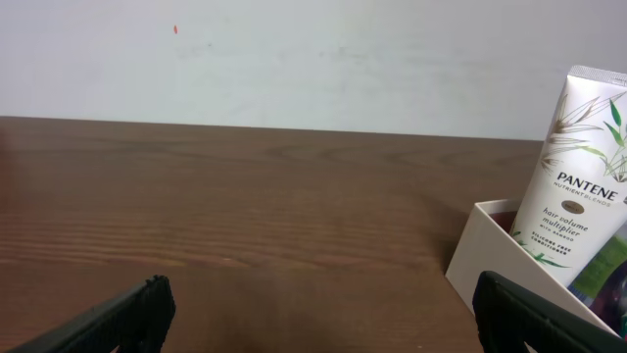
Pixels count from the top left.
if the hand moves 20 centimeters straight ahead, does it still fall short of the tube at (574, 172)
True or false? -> False.
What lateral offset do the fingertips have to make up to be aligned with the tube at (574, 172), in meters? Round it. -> 0.18 meters to the right.
